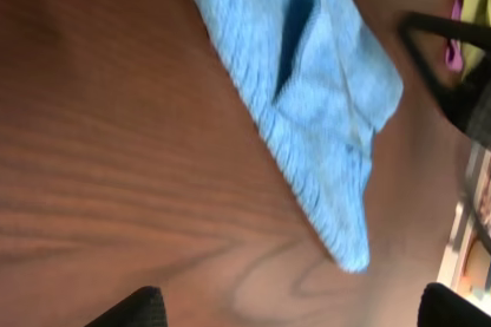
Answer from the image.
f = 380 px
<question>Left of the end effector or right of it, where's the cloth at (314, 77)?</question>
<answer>right</answer>
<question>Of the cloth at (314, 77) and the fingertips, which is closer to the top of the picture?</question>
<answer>the cloth at (314, 77)</answer>
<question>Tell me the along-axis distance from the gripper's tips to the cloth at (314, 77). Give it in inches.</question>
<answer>6.9 in</answer>
